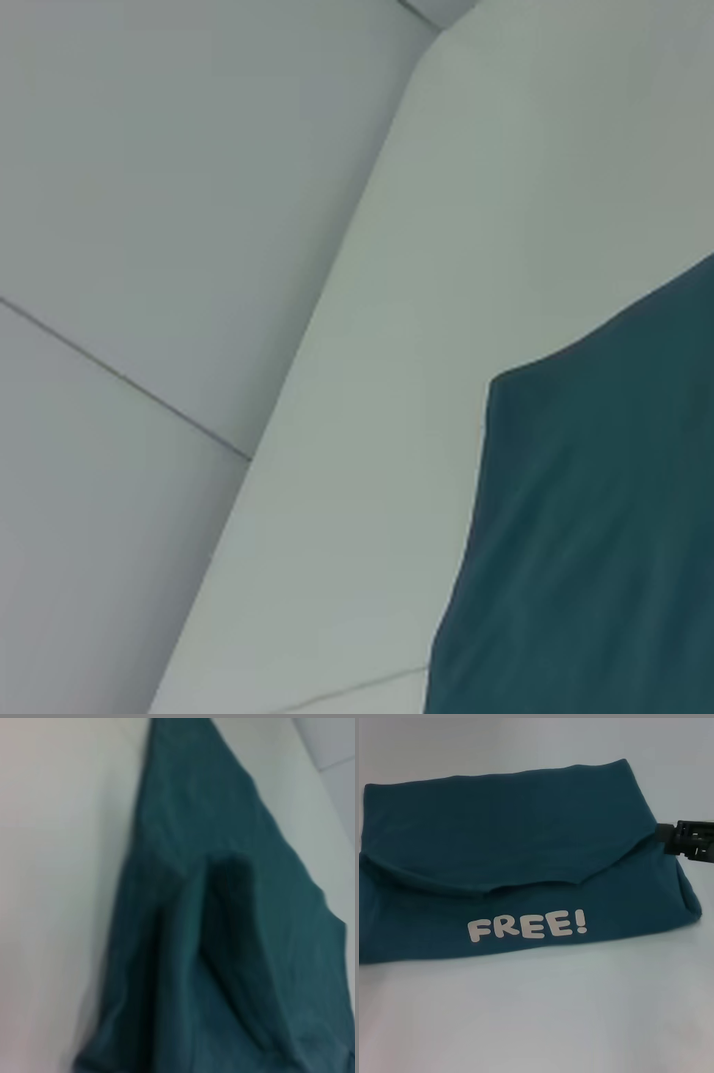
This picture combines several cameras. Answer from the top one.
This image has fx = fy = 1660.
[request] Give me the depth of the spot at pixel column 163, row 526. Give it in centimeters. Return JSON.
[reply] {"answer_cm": 104}
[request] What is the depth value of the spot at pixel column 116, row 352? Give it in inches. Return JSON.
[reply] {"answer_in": 41}
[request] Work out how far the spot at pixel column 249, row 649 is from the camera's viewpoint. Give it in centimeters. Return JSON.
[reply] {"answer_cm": 90}
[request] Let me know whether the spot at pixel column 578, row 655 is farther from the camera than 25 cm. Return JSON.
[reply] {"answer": true}
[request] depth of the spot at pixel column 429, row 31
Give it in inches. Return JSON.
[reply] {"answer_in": 50}
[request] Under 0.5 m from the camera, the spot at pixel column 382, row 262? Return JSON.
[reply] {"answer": false}
